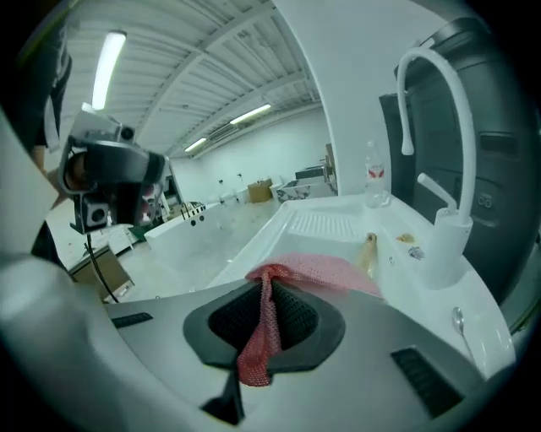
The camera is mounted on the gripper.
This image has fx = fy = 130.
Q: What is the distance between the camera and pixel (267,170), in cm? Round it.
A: 428 centimetres.
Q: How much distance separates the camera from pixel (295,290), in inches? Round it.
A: It's about 3 inches away.
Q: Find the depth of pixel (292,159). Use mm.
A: Looks like 3804 millimetres.
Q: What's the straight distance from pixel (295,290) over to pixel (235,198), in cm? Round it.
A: Roughly 507 centimetres in a straight line.
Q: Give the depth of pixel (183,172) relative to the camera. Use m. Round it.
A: The depth is 4.31 metres.
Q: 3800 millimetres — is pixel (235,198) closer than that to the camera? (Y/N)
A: N
